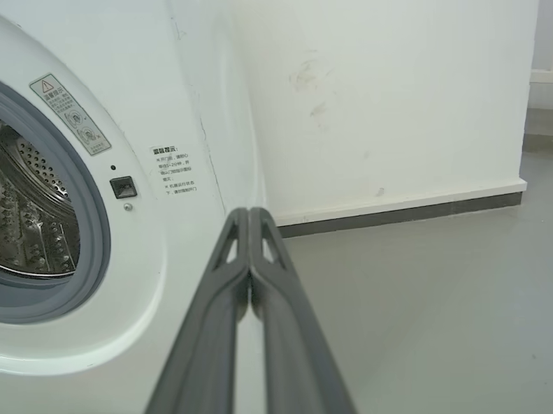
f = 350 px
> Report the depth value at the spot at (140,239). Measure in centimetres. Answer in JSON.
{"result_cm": 36.8}
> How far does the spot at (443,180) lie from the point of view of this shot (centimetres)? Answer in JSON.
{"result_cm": 98.3}
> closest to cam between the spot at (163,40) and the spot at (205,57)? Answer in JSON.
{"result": "spot at (163,40)"}
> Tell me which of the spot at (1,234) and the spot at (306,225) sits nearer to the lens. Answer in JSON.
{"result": "spot at (1,234)"}
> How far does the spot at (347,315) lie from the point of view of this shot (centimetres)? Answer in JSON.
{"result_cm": 77.6}
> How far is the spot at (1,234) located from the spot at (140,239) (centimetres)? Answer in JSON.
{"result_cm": 49.2}
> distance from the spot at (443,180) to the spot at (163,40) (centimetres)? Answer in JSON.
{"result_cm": 90.9}
